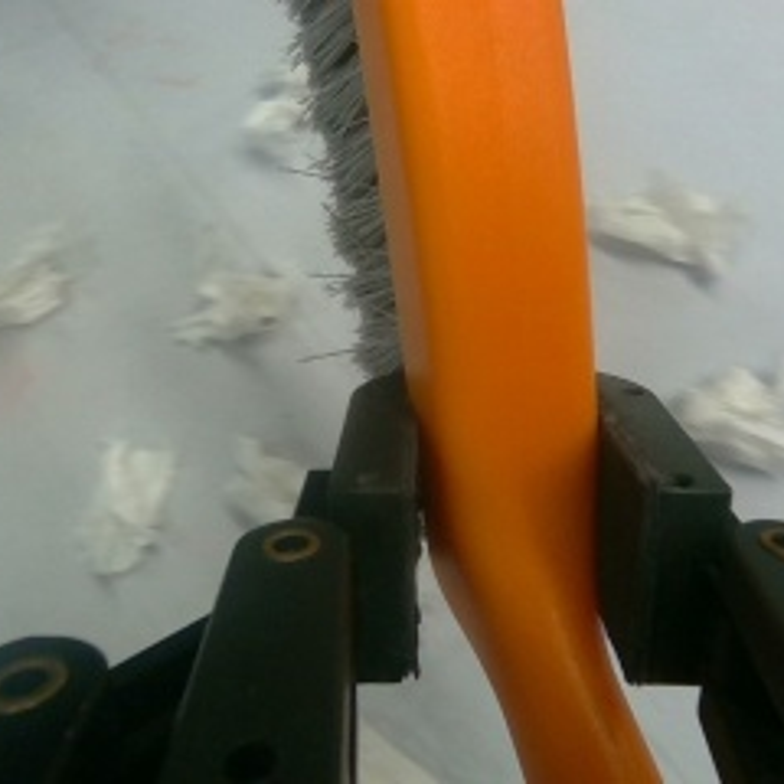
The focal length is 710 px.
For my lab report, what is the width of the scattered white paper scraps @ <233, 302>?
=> Roughly 3.3 centimetres.
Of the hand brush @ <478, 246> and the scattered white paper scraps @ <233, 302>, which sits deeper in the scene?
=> The scattered white paper scraps is deeper.
